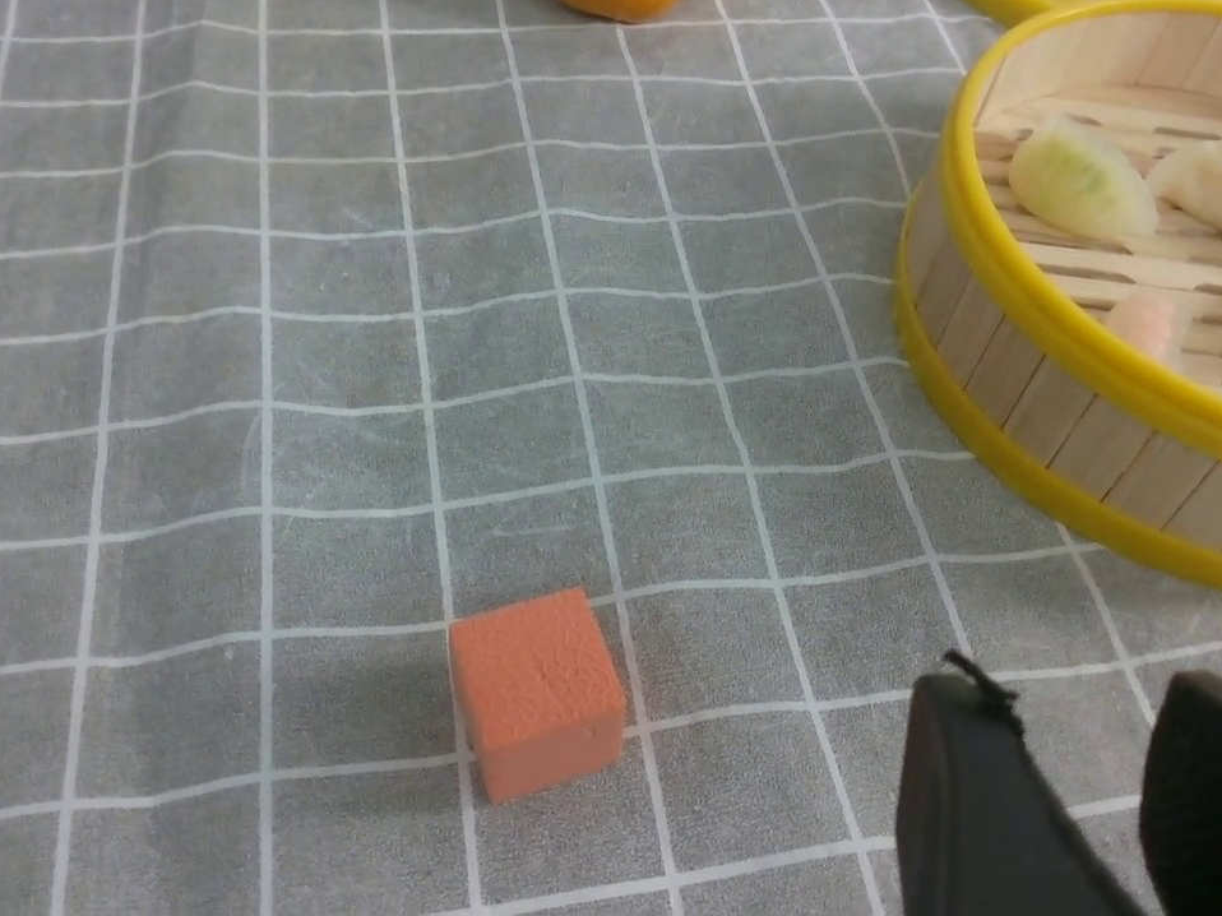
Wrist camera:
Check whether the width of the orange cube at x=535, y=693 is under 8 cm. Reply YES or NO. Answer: YES
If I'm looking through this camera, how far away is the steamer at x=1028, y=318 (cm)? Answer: About 33.0 cm.
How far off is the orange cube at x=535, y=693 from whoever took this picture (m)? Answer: Somewhere near 0.274 m.
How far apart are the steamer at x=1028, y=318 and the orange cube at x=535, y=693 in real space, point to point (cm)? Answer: Looks like 17.7 cm.
